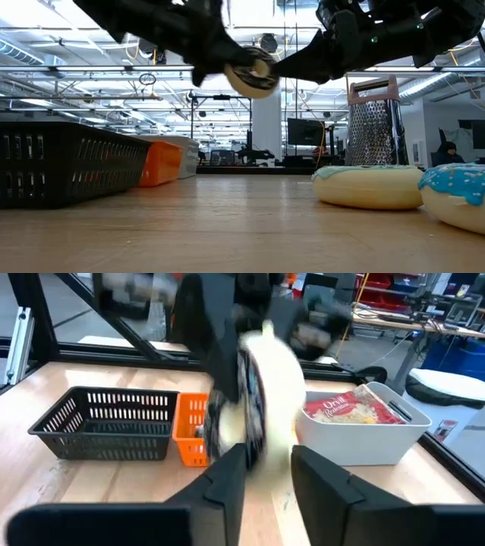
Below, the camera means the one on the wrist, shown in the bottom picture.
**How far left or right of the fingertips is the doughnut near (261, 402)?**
I'd say 0.3 centimeters to the left.

